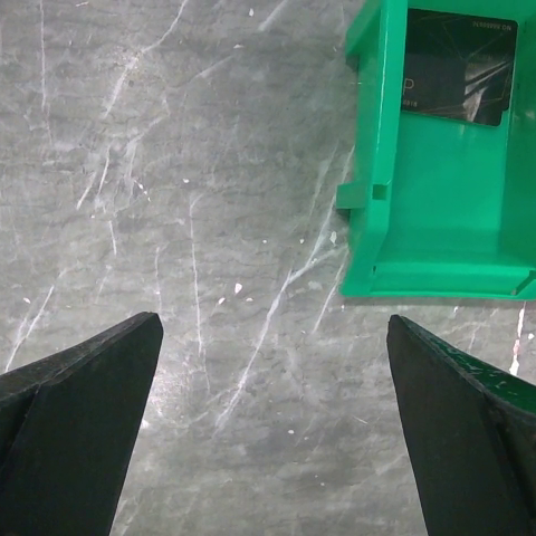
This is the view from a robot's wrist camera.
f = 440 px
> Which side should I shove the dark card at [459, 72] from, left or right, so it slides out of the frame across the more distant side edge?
right
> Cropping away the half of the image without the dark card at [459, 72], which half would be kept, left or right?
right
